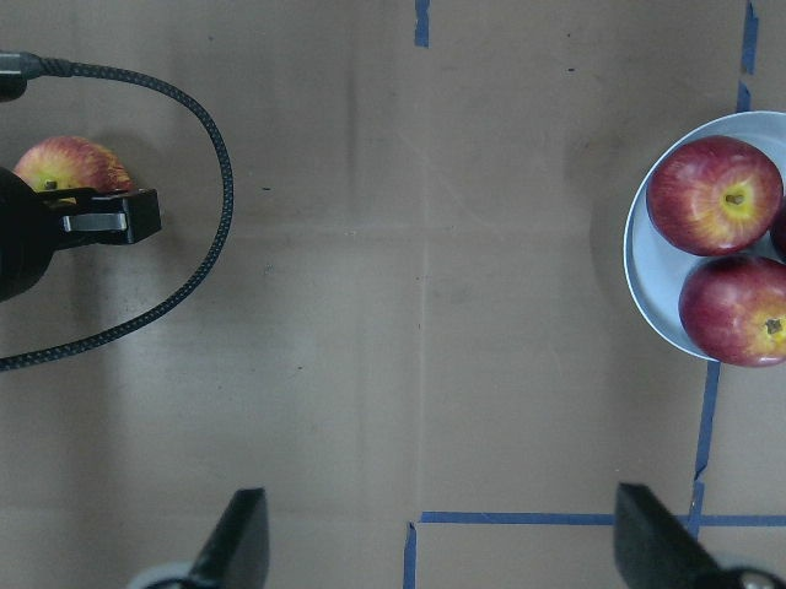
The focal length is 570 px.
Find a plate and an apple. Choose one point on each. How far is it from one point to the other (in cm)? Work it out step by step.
Plate: pixel (658, 266), depth ≈ 42.7 cm
Apple: pixel (716, 189), depth ≈ 35.5 cm
Gap across the image ≈ 4.6 cm
Depth gap = 42.7 − 35.5 = 7.2 cm
Straight-line distance = √(gap across the image² + depth gap²) = √(4.6² + 7.2²) = 8.5 cm
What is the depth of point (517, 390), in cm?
45.1
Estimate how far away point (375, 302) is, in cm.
43.9
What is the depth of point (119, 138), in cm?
41.8
